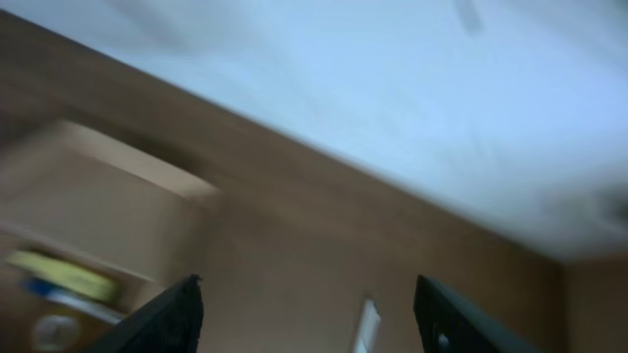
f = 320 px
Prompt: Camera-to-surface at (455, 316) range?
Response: Around 7 centimeters

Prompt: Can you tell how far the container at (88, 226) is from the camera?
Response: Around 35 centimeters

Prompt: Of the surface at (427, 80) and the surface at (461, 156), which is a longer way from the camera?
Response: The surface at (461, 156)

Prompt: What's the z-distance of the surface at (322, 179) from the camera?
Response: Around 57 centimeters

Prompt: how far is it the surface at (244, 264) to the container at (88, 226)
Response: Around 21 centimeters

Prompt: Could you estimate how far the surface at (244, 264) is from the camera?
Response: Around 48 centimeters

